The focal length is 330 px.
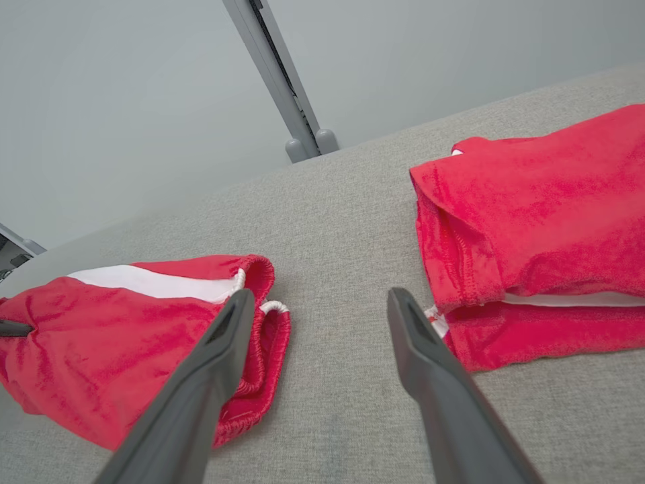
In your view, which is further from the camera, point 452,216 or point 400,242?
point 400,242

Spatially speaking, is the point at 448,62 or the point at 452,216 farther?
the point at 448,62

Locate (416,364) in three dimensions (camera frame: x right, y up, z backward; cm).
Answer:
(2.3, -3.0, -7.9)

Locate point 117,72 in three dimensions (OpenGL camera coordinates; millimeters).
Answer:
(-405, 334, -660)

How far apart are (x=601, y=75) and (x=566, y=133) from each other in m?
0.189

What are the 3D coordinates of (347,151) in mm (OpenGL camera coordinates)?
(29, 106, -402)

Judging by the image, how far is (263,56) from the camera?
2.065 ft

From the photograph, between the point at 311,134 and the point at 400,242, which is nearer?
the point at 400,242

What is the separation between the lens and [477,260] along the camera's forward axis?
165 mm

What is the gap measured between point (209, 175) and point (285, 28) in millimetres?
376

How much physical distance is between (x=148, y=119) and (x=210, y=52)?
0.216 meters

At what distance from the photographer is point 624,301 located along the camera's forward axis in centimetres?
15.4

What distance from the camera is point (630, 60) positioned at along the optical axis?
0.581 meters

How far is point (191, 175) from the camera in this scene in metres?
0.829

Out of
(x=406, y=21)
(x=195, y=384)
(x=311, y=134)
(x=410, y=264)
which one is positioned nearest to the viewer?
(x=195, y=384)

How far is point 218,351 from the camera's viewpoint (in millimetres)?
77

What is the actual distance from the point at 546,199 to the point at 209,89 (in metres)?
0.663

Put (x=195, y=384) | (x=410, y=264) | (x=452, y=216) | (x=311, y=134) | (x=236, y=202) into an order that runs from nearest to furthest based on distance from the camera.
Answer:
(x=195, y=384), (x=452, y=216), (x=410, y=264), (x=236, y=202), (x=311, y=134)

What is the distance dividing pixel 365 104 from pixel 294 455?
64.4 centimetres

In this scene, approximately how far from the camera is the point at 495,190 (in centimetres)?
19.8

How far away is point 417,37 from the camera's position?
589 millimetres

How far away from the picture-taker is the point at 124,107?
70.9 centimetres

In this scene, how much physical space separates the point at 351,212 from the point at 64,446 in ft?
0.976
